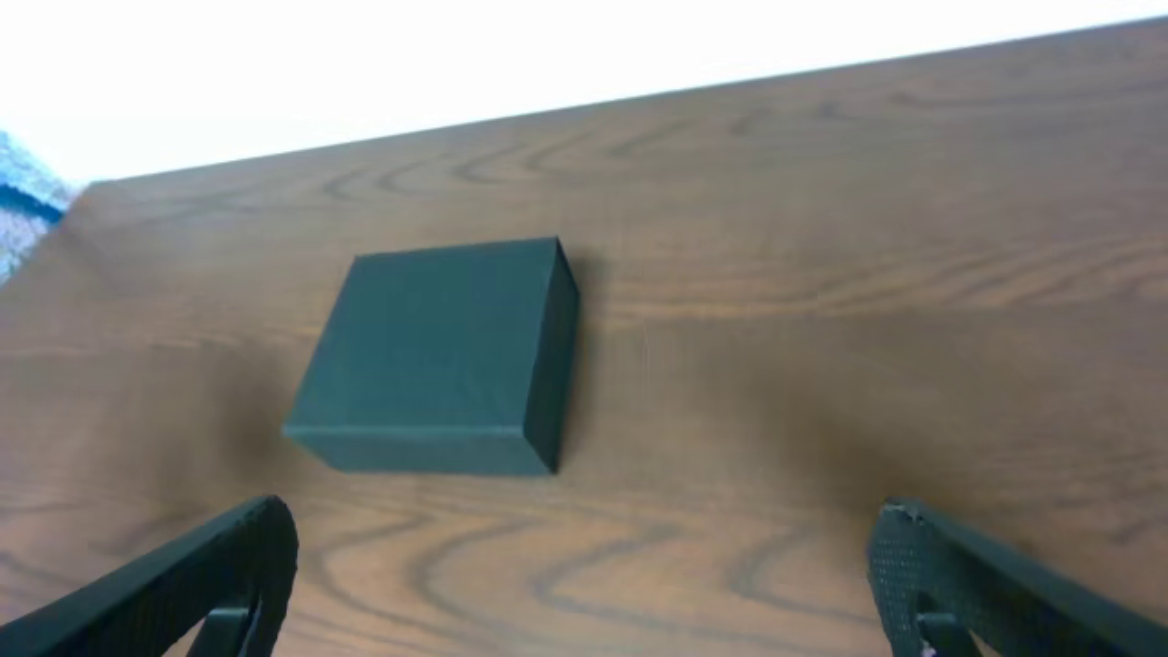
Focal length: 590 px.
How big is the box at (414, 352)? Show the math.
Physical span ≈ 21.4 cm
Edges: (317, 350), (572, 357)
Span in the image = √((572 - 317)² + (357 - 350)²) = 255 px
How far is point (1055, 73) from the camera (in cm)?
58.0
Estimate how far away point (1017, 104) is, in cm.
56.9
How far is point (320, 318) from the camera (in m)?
0.641
